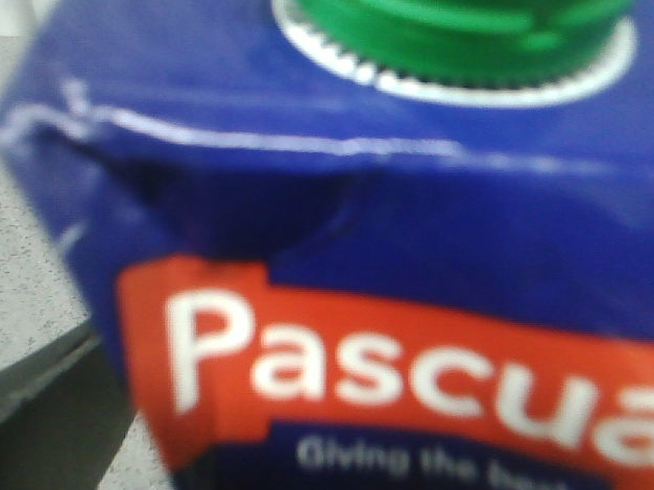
How far is the surface at (56, 361) from where the picture was taken? No need to be exact.
Answer: 75 millimetres.
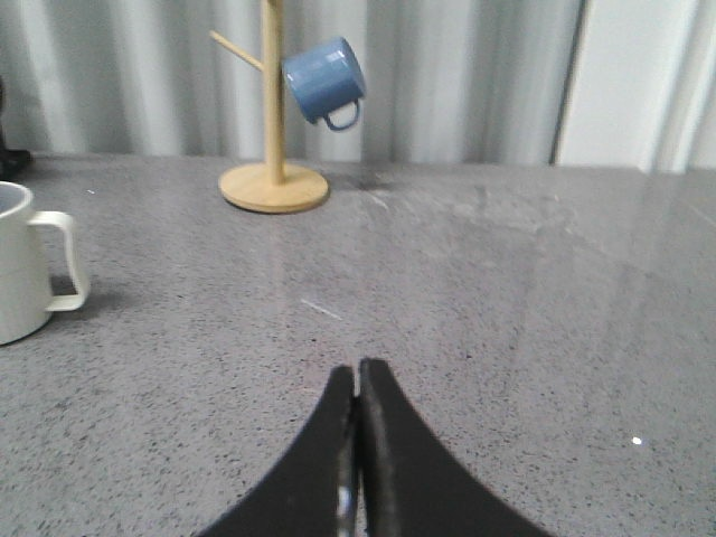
How far is the surface at (242, 489) from where the picture was taken? No need to be exact.
Answer: 293 millimetres.
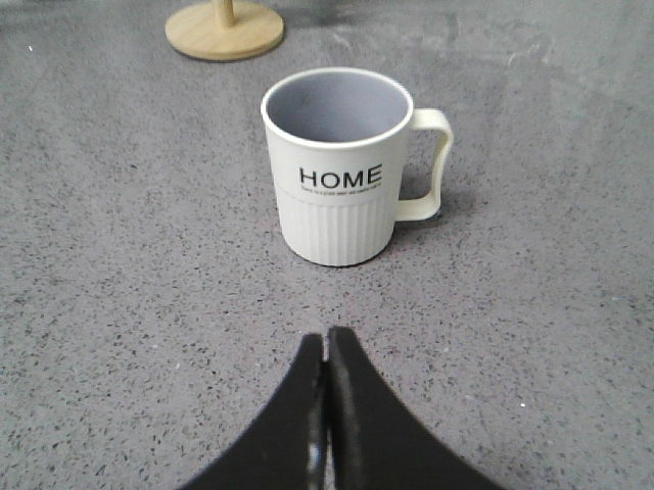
How far is the surface at (542, 413) from where the picture was taken? No need to be exact.
Answer: 248 millimetres.
